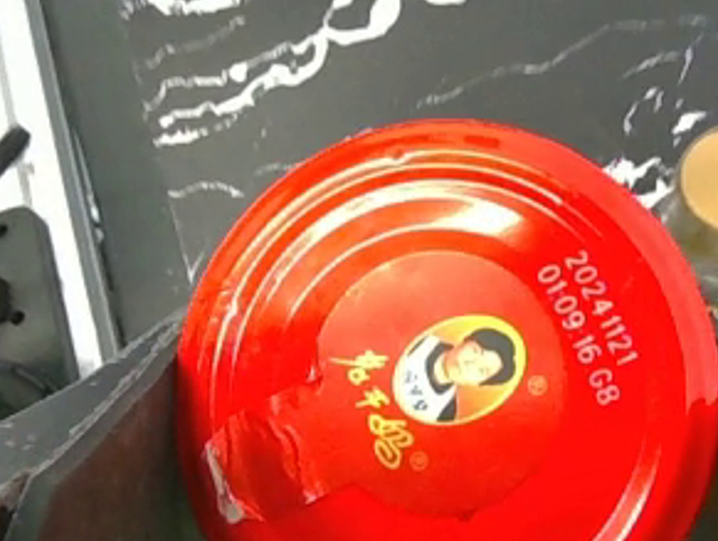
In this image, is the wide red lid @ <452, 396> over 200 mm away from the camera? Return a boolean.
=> false
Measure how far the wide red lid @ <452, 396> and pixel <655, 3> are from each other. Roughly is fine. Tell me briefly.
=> 347 mm
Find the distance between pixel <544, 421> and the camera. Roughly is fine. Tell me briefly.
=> About 108 mm from the camera.
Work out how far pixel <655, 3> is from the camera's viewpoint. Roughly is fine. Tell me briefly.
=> 409 mm from the camera.
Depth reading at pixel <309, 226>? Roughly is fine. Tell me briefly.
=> Around 117 mm.
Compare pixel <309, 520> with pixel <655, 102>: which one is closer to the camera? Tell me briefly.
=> pixel <309, 520>
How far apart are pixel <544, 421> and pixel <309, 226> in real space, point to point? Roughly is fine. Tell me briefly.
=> Straight line: 36 mm.
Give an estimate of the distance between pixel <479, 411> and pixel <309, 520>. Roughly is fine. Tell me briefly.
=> approx 23 mm
